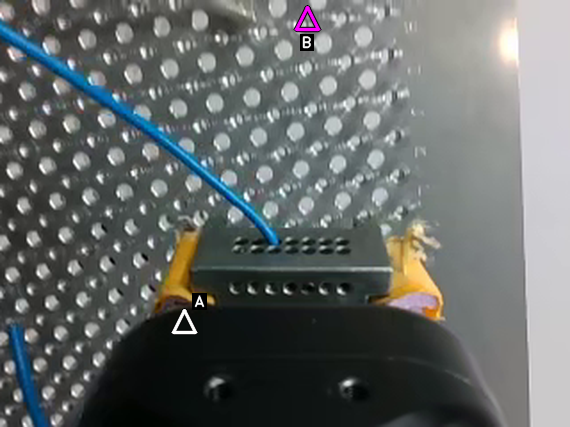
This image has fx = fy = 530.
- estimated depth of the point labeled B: 264 millimeters.
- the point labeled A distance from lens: 85 millimeters.
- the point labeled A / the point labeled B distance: 214 millimeters.
